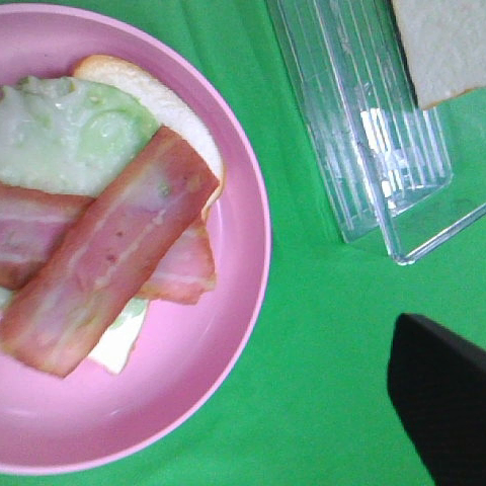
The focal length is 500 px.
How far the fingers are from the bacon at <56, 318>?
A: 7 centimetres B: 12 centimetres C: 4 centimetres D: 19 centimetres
B
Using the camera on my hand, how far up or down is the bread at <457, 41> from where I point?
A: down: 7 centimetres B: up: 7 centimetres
B
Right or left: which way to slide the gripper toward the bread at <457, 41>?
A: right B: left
A
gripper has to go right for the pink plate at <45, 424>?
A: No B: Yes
A
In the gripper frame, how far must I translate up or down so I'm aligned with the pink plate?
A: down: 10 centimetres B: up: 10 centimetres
A
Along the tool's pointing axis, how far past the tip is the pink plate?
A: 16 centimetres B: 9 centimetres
B
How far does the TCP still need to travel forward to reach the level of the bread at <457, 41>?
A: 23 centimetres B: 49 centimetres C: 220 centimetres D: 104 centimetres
A
